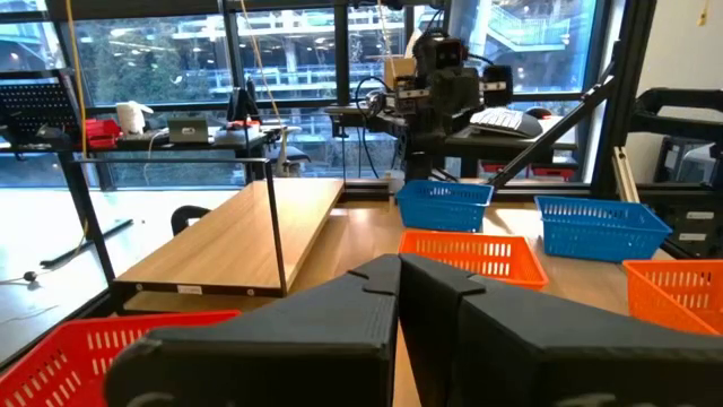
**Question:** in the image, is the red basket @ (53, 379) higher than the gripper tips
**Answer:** No

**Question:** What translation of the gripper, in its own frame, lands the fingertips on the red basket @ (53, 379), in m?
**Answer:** 0.281 metres left, 0.193 metres down and 0.146 metres forward

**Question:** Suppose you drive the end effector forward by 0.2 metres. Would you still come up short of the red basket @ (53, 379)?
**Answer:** No

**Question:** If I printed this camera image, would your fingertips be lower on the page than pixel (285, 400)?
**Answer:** No

